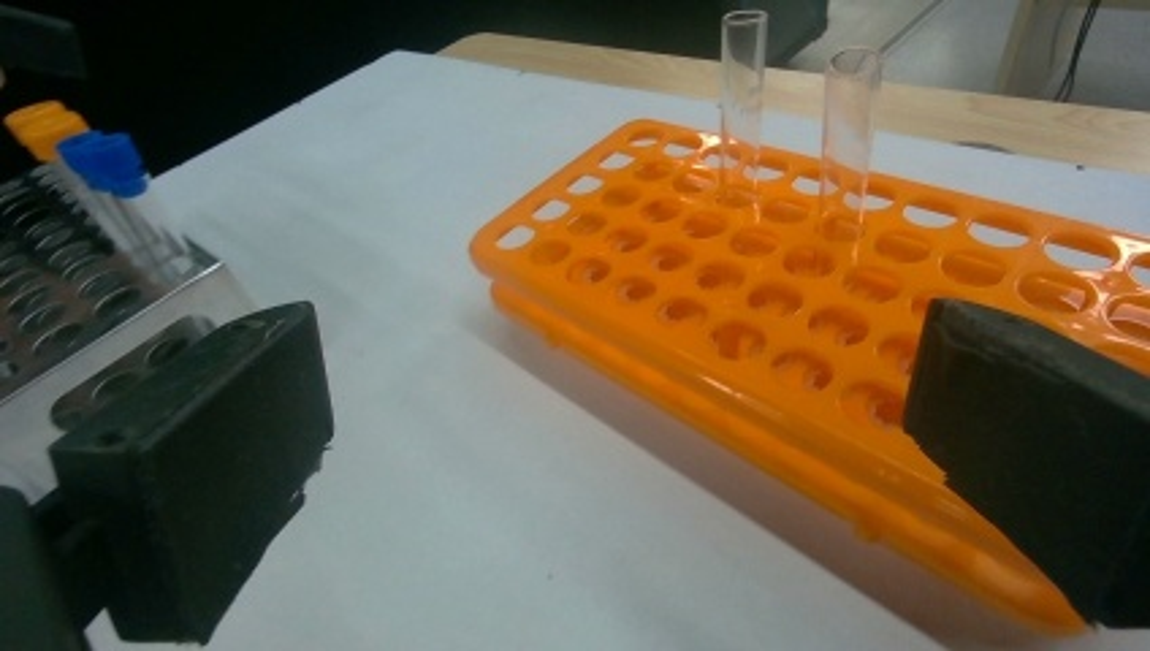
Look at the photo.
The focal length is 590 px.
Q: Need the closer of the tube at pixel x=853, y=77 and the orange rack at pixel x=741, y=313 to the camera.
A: It looks like the tube is nearer.
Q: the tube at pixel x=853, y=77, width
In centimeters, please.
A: 1.4 centimeters or so.
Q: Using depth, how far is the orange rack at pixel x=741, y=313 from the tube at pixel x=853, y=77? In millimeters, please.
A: Roughly 77 millimeters.
